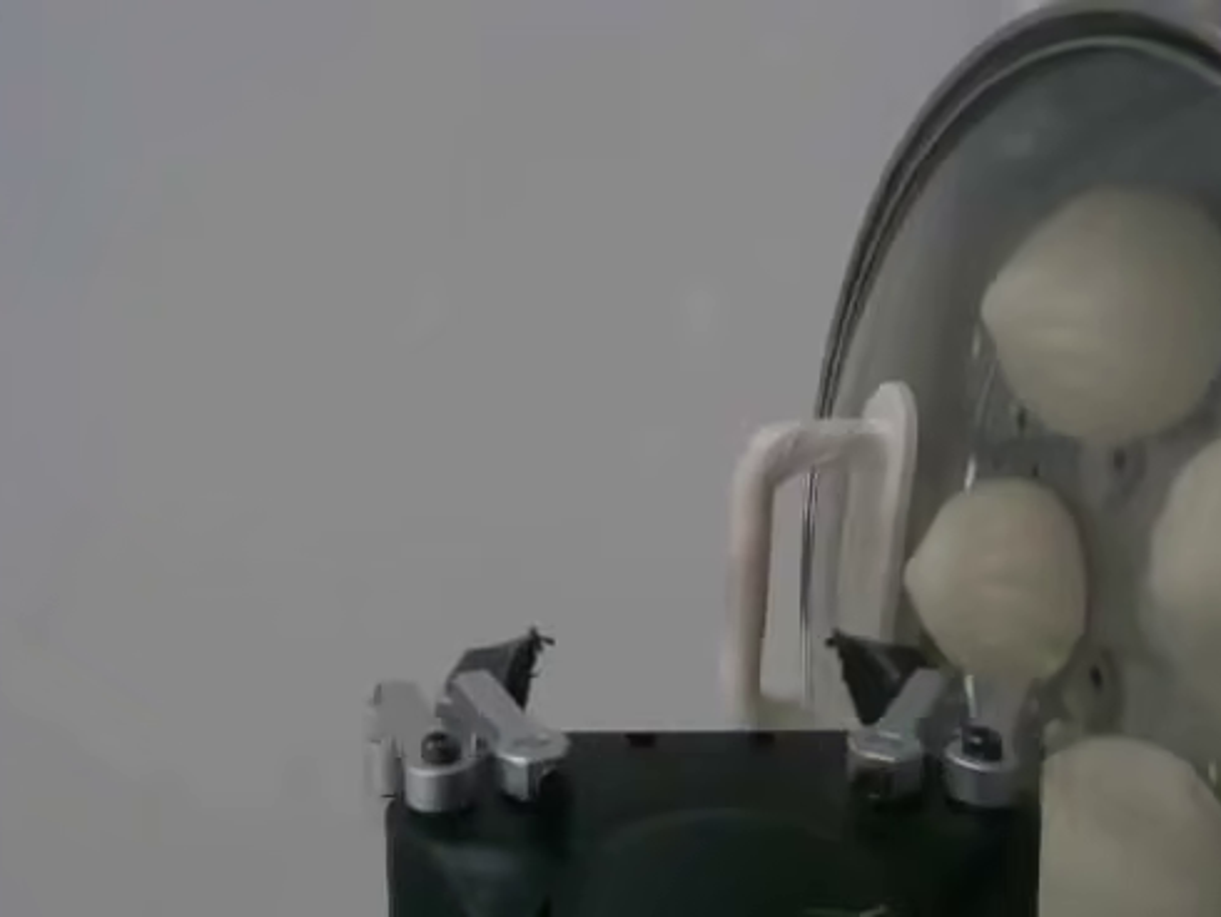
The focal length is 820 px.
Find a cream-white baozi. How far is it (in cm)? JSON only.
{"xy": [997, 586], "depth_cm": 28.0}
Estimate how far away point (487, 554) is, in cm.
54.3
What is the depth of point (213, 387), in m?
0.530
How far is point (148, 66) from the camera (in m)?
0.538
